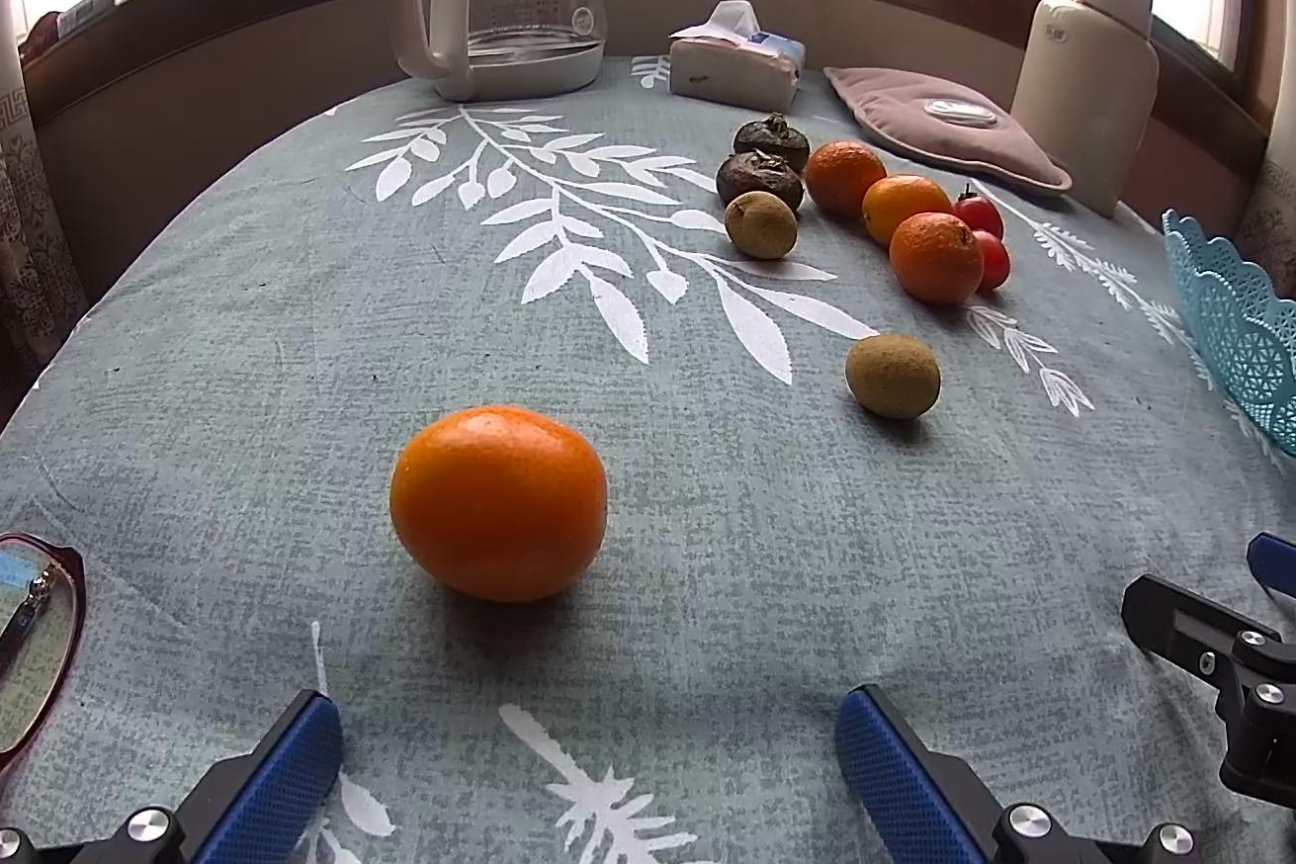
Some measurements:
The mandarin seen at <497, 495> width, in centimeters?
About 4.0 centimeters across.
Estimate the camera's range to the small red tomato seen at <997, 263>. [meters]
I'd estimate 0.200 meters.
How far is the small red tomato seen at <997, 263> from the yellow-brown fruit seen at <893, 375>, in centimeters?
Roughly 12.8 centimeters in a straight line.
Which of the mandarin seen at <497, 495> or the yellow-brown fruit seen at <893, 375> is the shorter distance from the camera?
The mandarin is nearer.
